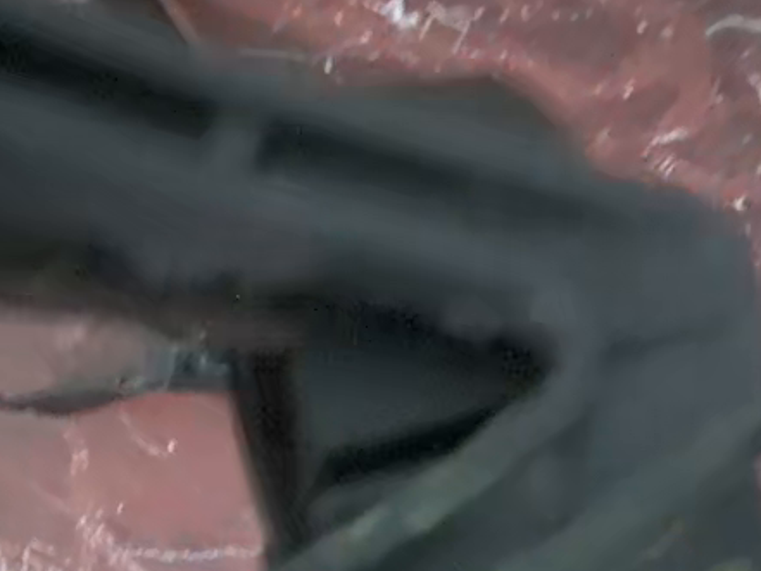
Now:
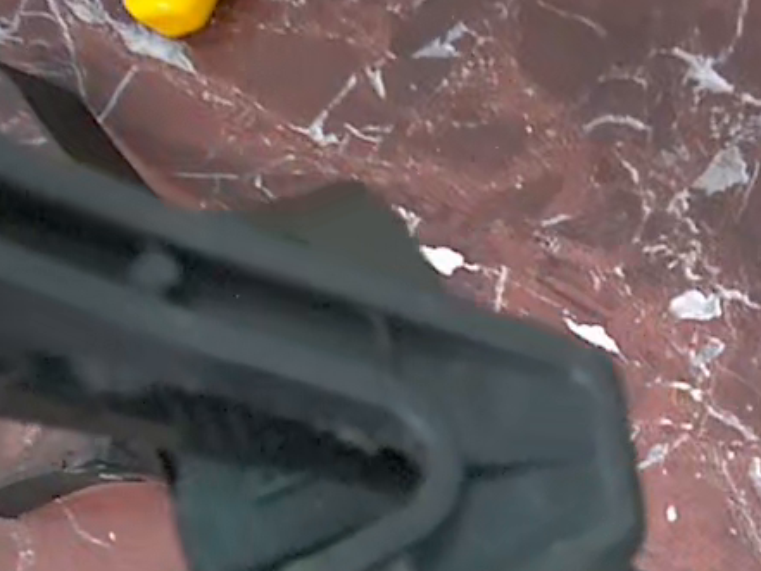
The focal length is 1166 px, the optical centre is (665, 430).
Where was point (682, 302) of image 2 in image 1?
out of view
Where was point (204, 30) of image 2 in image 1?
out of view
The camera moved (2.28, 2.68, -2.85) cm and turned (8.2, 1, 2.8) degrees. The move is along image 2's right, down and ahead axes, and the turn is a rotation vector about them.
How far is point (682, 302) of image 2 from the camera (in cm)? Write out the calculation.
In image 1: out of view, so can't triangulate
Depth by eye ≈ 28.6 cm
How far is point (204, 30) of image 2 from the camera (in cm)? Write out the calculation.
In image 1: out of view, so can't triangulate
Depth by eye ≈ 35.5 cm
